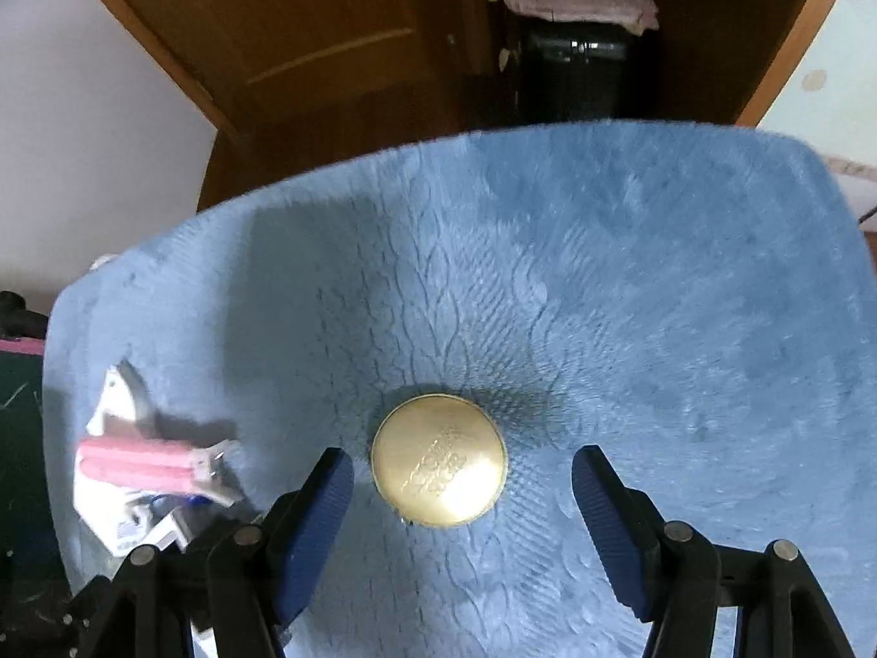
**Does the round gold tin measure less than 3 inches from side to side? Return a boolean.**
true

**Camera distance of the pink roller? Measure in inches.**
5.5 inches

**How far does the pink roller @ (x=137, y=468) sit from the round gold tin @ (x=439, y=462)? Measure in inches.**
6.1 inches

